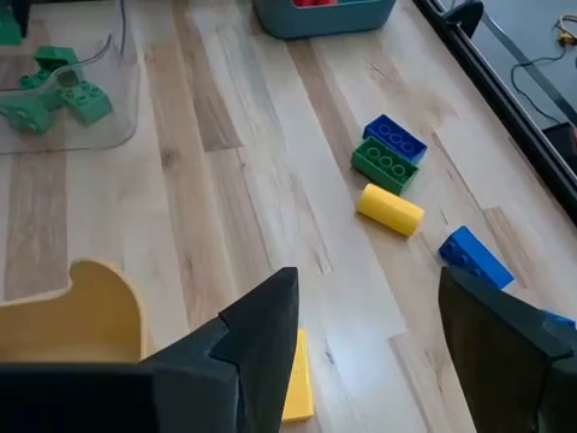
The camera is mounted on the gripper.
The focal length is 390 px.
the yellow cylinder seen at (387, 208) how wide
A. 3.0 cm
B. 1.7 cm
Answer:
A.
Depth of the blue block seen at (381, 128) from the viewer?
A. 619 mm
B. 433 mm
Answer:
B.
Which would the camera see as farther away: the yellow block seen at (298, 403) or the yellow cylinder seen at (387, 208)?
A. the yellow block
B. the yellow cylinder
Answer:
B.
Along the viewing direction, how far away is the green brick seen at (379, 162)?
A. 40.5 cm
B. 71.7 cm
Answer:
A.
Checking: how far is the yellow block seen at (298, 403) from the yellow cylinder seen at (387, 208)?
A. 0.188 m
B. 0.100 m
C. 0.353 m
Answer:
A.
